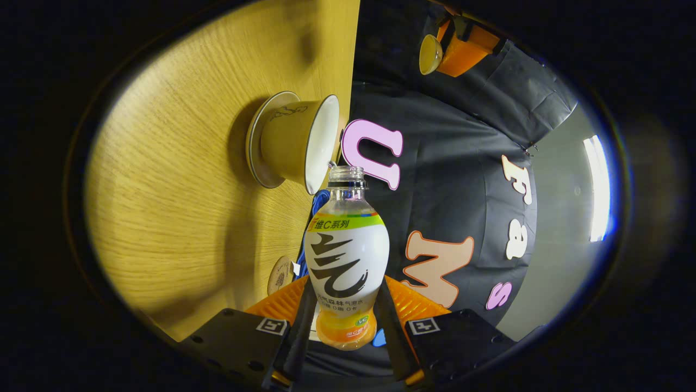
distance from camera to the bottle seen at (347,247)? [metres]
0.097 m
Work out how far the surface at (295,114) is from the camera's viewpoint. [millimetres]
75 mm
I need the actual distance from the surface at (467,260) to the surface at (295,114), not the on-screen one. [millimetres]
848 mm
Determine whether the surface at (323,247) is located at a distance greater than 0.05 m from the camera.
Yes
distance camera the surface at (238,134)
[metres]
0.075 m
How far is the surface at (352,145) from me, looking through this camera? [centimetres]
69.4 cm
